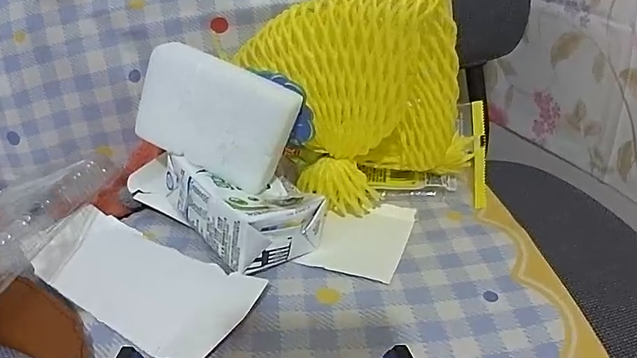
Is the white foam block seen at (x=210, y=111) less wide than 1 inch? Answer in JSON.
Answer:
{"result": false}
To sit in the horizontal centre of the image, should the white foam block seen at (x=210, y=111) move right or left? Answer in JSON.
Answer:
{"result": "right"}
